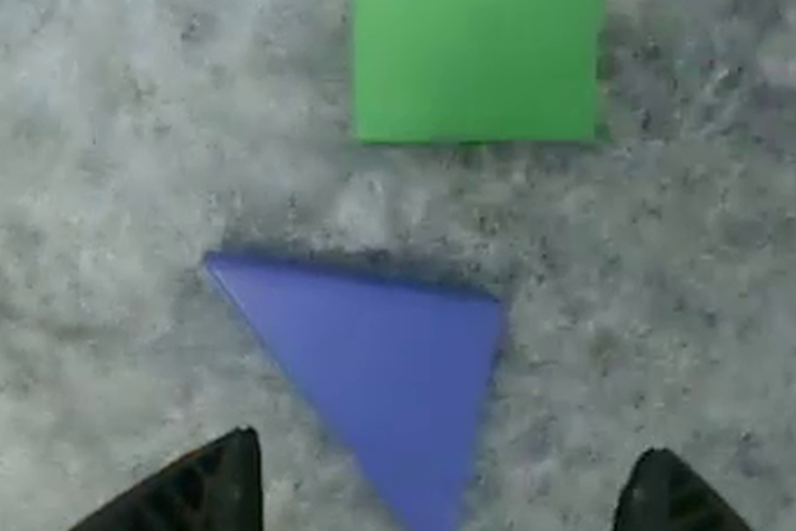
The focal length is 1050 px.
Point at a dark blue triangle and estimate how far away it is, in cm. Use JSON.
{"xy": [378, 369], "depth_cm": 17.3}
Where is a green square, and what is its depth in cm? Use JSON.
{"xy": [480, 10], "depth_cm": 15.5}
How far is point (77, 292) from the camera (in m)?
0.18
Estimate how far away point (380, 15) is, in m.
0.16
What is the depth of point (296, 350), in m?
0.17
